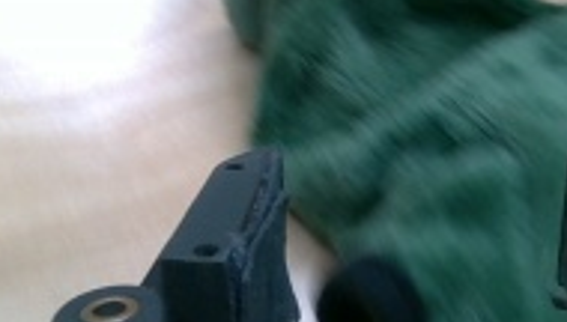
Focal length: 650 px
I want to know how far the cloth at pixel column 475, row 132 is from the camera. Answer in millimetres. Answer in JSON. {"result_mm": 169}
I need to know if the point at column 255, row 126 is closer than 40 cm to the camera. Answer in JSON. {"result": true}
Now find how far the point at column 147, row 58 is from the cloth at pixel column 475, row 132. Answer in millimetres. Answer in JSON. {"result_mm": 103}
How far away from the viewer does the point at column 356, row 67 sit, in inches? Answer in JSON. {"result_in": 7.7}
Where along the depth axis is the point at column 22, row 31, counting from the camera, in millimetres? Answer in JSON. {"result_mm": 205}
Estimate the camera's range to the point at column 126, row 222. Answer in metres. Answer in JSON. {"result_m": 0.170}
